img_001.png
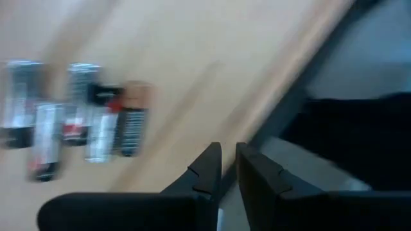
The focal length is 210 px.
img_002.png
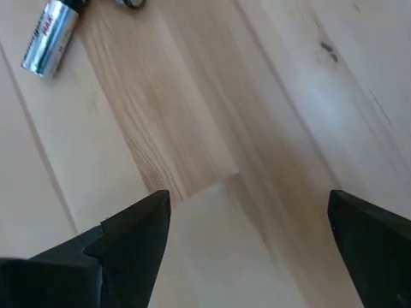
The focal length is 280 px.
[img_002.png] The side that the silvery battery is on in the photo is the left.
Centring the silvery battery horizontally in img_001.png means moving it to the right.
